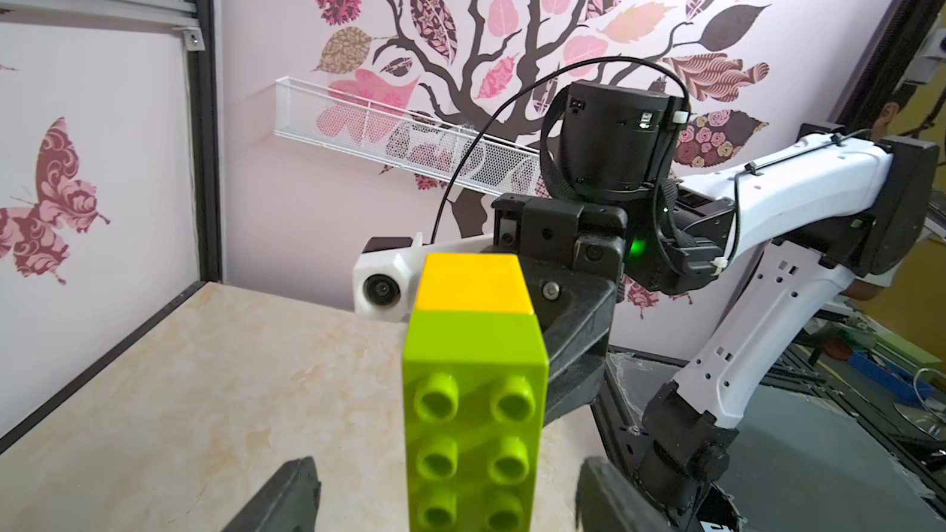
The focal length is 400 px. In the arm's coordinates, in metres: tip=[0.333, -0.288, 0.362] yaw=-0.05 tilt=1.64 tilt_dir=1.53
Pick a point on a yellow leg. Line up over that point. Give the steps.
Yellow leg: at (472, 283)
Where the gripper would land: (440, 480)
Offset right in the image ~ 0.005 m
Offset up in the image ~ 0.037 m
Image right, in the arm's axes = (cos(yaw), sin(yaw)) = (cos(-0.05), sin(-0.05)) = (0.999, -0.050)
Image up, in the arm's axes = (-sin(yaw), cos(yaw)) = (0.050, 0.999)
Move = offset right * image right + offset up * image up = 0.005 * (0.999, -0.050) + 0.037 * (0.050, 0.999) = (0.007, 0.037) m
Target = tip + move = (0.333, -0.288) + (0.007, 0.037) = (0.340, -0.251) m
Length of the move = sqrt(0.007**2 + 0.037**2) = 0.038 m
Lined up before moving (within 0.02 m)? 0.038 >= 0.02, so no
